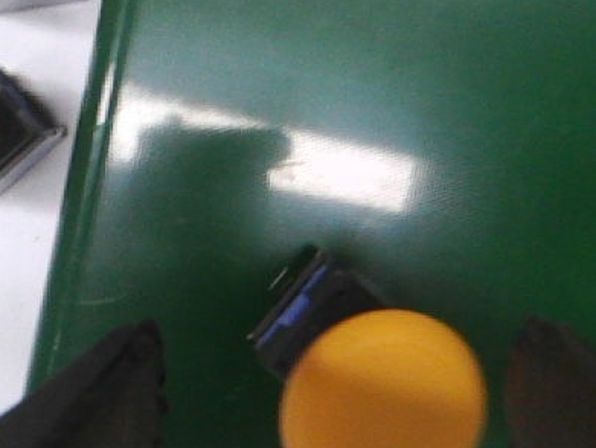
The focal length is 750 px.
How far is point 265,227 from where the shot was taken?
20.6 centimetres

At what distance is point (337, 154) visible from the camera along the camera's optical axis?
0.674ft

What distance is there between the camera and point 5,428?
8.6cm

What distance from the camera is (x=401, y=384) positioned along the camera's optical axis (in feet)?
0.491

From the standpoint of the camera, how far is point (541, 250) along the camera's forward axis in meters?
0.213

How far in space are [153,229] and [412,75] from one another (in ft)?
0.270

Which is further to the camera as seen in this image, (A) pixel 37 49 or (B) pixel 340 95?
(A) pixel 37 49

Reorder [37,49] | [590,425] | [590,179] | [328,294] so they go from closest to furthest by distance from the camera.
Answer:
[590,425] < [328,294] < [590,179] < [37,49]

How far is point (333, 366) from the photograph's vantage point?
15.0cm

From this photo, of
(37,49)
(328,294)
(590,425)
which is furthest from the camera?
(37,49)

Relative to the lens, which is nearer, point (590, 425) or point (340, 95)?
point (590, 425)

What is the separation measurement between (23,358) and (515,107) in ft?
0.616

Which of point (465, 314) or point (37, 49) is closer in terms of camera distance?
point (465, 314)

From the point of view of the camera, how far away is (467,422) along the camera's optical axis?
15.3cm

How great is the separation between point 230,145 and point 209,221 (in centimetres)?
2.1

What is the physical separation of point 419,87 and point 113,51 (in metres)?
0.083

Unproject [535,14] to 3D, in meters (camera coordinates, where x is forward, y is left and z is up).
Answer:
(0.205, -0.066, 0.059)

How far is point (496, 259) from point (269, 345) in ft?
0.234

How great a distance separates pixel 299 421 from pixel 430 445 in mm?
27

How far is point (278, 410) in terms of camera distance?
0.692ft

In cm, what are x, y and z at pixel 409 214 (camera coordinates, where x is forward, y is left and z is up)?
(20.9, -3.1, 0.3)

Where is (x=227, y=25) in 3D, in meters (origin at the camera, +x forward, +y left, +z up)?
(0.199, 0.019, 0.053)

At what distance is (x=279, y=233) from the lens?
0.206 m
